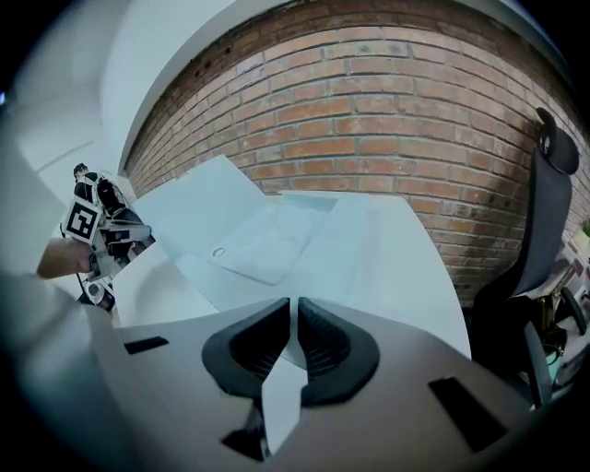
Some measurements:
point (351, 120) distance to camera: 31.6 centimeters
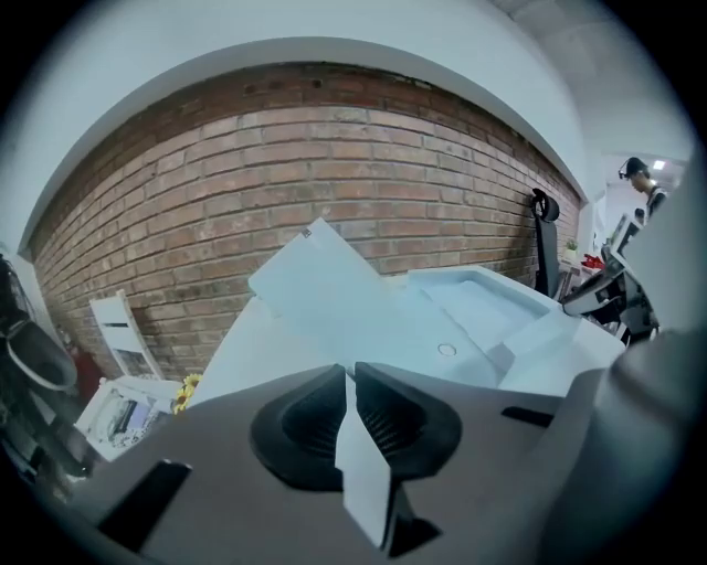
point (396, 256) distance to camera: 52.5 centimeters
